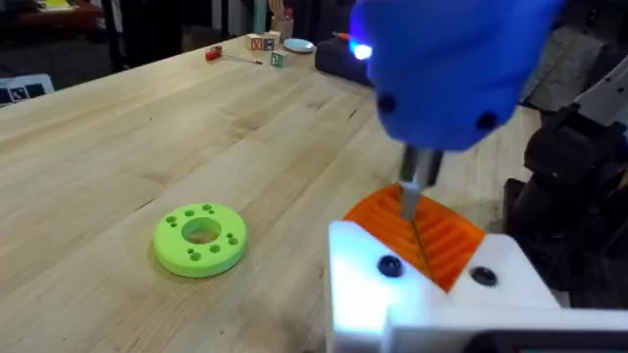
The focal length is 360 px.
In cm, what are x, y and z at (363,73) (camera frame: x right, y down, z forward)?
(11.7, -23.8, 79.6)

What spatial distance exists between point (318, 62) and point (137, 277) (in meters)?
0.652

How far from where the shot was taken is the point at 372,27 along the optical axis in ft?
0.307

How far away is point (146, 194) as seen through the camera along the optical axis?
0.417 meters

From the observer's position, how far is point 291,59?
0.885m

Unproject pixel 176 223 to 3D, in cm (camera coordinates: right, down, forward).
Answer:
(-13.7, 4.4, 36.4)

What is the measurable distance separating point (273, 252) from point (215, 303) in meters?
0.080

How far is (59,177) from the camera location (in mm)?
417

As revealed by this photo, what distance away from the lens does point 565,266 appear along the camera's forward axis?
383 mm

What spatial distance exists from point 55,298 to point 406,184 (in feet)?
1.062

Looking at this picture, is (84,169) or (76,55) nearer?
(84,169)

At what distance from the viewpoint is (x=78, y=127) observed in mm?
508

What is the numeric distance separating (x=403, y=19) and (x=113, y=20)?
110.97 inches

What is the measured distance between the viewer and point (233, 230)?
363mm

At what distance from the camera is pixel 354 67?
31.46 inches

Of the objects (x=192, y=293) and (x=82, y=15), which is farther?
(x=82, y=15)

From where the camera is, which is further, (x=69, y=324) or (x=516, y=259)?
(x=69, y=324)
